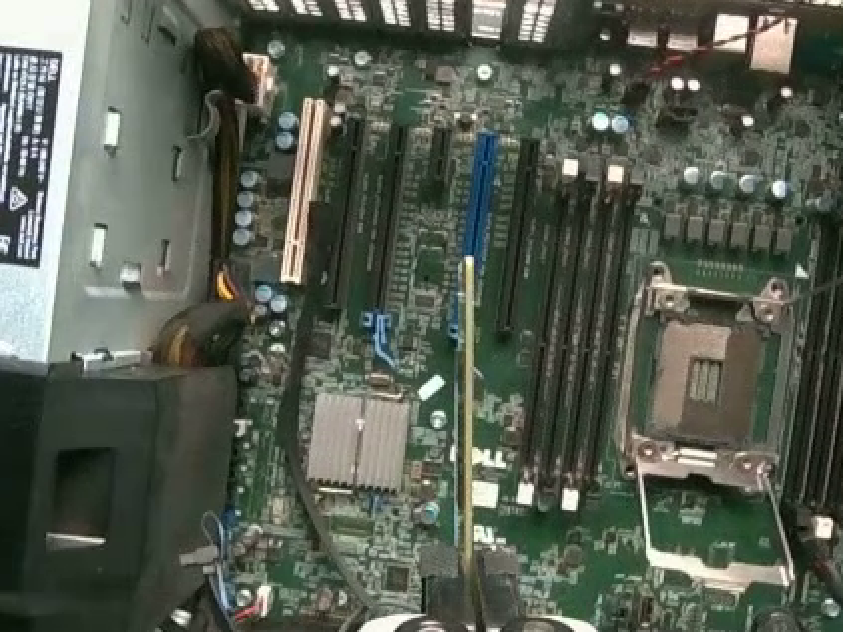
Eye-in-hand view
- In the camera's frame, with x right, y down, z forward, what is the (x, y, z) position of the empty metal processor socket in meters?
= (0.134, 0.026, 0.367)
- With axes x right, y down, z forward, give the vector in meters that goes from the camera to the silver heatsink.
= (-0.030, 0.053, 0.370)
